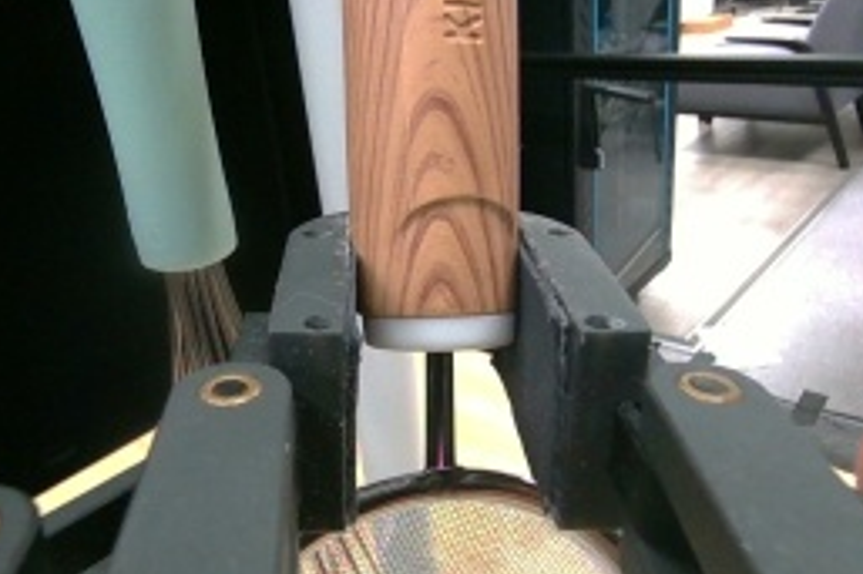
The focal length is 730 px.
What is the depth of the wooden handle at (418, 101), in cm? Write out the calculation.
Actual size ≈ 2.3 cm
Edges: (347, 103), (518, 100)
Apparent size = √((518 - 347)² + (103 - 100)²) = 171 px
Distance from the camera = focal length · actual size / apparent size = 730 · 2.3 / 171 = 9.8 cm
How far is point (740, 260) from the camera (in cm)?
219.6
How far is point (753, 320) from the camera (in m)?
1.884
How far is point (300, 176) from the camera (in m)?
1.494
